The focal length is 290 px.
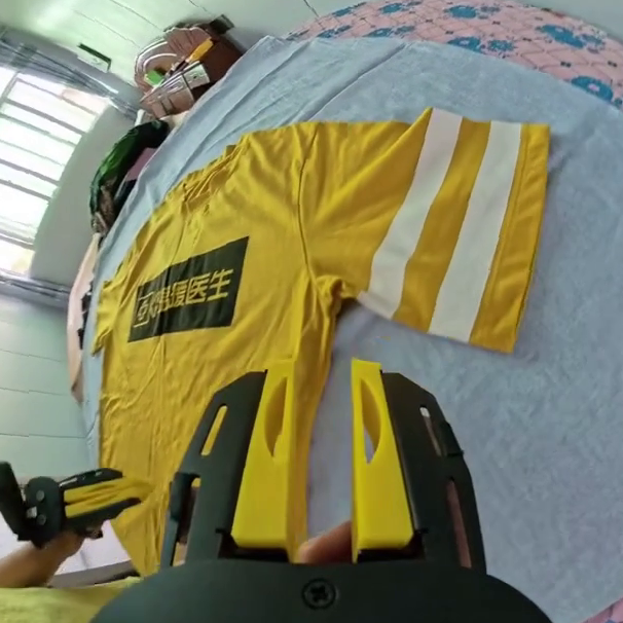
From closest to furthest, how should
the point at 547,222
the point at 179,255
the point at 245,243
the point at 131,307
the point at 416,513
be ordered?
the point at 416,513, the point at 547,222, the point at 245,243, the point at 179,255, the point at 131,307

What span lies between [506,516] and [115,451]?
0.653 meters

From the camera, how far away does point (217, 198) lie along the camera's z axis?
443 millimetres

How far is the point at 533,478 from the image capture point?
129 millimetres

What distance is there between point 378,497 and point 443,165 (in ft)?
0.911

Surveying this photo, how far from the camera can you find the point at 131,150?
143.5cm

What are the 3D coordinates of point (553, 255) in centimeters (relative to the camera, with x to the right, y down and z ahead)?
(17.4, -5.1, 16.6)

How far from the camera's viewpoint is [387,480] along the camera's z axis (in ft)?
0.205

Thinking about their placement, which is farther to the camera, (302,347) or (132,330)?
(132,330)

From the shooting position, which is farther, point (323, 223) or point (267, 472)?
point (323, 223)

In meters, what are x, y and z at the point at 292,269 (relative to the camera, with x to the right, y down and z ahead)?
(-0.019, -0.043, 0.294)

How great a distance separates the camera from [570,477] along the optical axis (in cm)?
11.4

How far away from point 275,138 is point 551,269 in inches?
15.69

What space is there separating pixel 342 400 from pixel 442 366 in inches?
3.34

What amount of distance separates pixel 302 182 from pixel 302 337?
19.4 cm

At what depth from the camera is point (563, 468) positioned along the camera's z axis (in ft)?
0.391

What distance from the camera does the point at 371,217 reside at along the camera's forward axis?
262 millimetres

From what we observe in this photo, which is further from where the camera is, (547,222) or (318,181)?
(318,181)

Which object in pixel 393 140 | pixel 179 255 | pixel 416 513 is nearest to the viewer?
pixel 416 513

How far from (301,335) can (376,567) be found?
0.212 m

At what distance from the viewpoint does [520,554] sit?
0.362ft

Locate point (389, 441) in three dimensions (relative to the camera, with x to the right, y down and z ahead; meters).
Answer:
(0.022, 0.037, 0.074)

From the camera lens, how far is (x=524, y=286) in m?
0.169
